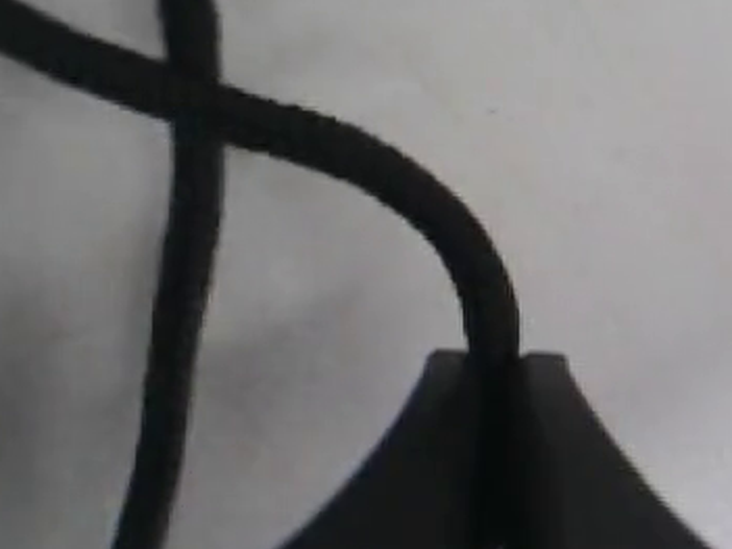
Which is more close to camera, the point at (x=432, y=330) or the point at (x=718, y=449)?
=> the point at (x=432, y=330)
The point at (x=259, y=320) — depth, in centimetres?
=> 15.9 centimeters
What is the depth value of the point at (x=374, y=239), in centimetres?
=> 16.3 centimeters
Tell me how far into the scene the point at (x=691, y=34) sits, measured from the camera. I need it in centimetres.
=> 17.7 centimeters
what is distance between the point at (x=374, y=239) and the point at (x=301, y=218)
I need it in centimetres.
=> 1.3 centimeters
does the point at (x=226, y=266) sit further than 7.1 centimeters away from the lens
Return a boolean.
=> true
